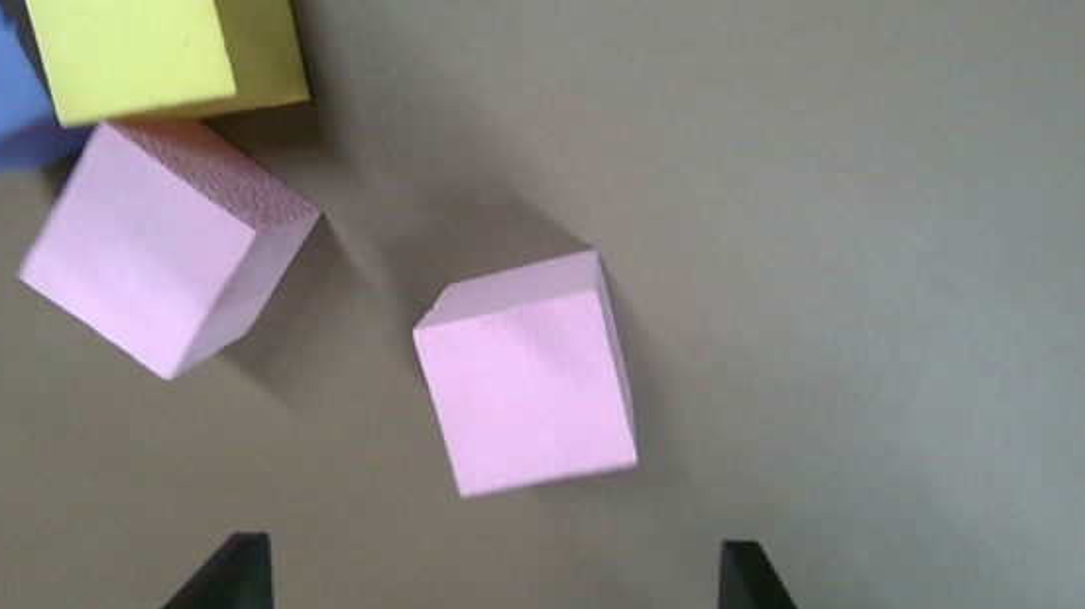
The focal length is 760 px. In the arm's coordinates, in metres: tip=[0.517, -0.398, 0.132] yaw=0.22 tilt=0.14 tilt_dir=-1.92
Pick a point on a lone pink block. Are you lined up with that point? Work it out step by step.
Lone pink block: at (525, 376)
Going straight down, the gripper lands at: (531, 437)
Offset right in the picture: about -0.001 m
Offset up in the picture: about 0.021 m
Picture right, in the arm's axes = (cos(yaw), sin(yaw)) = (cos(0.22), sin(0.22)) = (0.976, 0.218)
Picture up, in the arm's axes = (-sin(yaw), cos(yaw)) = (-0.218, 0.976)
Move = offset right * picture right + offset up * picture up = -0.001 * (0.976, 0.218) + 0.021 * (-0.218, 0.976) = (-0.006, 0.020) m
Goal = tip + move = (0.517, -0.398) + (-0.006, 0.020) = (0.511, -0.378) m
Distance to move = sqrt((-0.006)^2 + 0.020^2) = 0.021 m
Lined up (within 0.02 m)? 0.021 >= 0.02, so no
